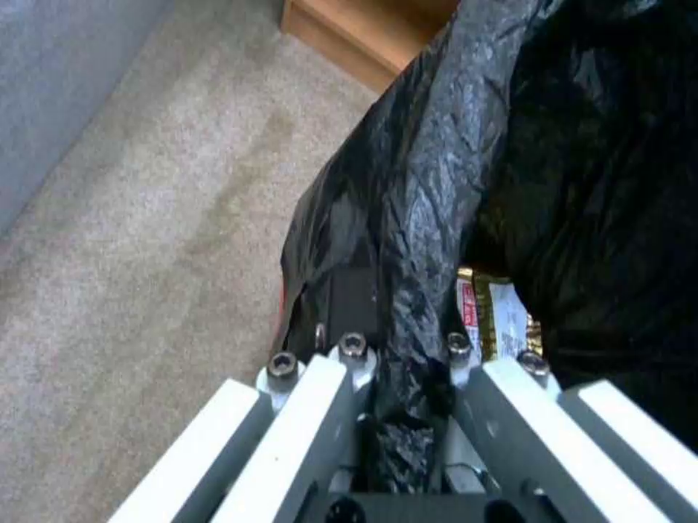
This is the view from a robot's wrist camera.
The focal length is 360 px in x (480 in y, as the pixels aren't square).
Q: what is distance of the spot at pixel [247, 347] to the camera
(A) 0.415 metres
(B) 0.214 metres
A: (A)
Q: Is the spot at pixel [657, 321] less than 0.11 metres from the camera?
(A) Yes
(B) No
A: (B)
Q: How far from the camera would you say the spot at pixel [147, 412] is?
(A) 2.455 metres
(B) 0.666 metres
(C) 1.279 metres
(D) 0.347 metres
A: (D)
Q: If you stretched a string from the spot at pixel [147, 412] straight to the spot at pixel [634, 171], how long would it be?
(A) 0.263 metres
(B) 0.646 metres
(C) 0.413 metres
A: (C)
Q: Give me the depth of the spot at pixel [634, 171].
(A) 0.112 metres
(B) 0.191 metres
(C) 0.554 metres
(D) 0.325 metres
A: (B)
Q: What's the range from the camera to the spot at pixel [361, 74]?
(A) 0.362 metres
(B) 0.762 metres
(C) 1.603 metres
(D) 3.373 metres
A: (B)
Q: Estimate depth: the spot at pixel [125, 38].
(A) 0.492 metres
(B) 0.808 metres
A: (A)
